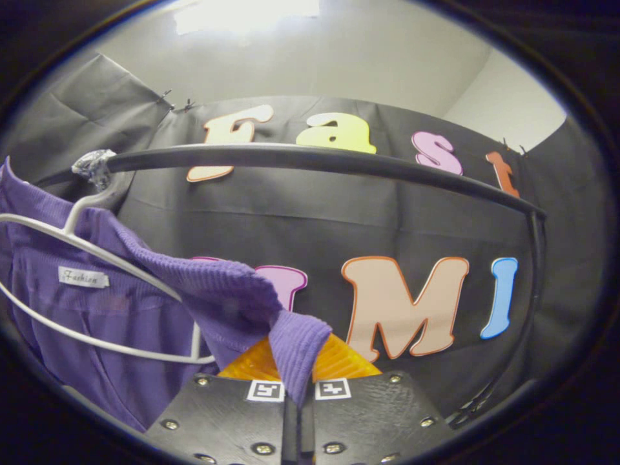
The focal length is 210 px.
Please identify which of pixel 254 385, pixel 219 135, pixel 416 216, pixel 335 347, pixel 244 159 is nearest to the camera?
pixel 254 385

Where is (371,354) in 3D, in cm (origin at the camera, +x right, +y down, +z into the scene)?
(14.1, 30.2, 36.8)

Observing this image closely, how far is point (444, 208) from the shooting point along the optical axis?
19.07 inches

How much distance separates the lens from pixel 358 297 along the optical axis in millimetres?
395

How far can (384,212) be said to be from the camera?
473 mm

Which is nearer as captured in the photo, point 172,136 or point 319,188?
point 319,188

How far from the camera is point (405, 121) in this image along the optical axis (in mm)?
622

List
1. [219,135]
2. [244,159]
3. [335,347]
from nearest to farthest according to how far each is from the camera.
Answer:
[335,347]
[244,159]
[219,135]

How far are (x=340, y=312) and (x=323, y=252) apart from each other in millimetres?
152

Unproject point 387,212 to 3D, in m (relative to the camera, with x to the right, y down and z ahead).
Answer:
(0.187, -0.056, 0.474)

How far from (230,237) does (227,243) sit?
0.017 metres

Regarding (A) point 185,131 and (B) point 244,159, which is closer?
(B) point 244,159

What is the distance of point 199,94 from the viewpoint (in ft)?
2.234

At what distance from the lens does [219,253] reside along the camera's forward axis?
0.452 m

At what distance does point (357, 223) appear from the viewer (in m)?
0.461

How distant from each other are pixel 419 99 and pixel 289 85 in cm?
76.7

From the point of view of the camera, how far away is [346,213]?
0.470 metres

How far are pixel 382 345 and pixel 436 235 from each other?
32.4 centimetres

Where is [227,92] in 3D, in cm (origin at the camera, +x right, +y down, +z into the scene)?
(-39.5, -80.1, 74.0)

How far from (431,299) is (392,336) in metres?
0.131

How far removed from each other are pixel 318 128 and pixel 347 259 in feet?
1.521

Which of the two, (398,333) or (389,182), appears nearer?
(398,333)

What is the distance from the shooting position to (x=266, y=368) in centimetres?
7.9
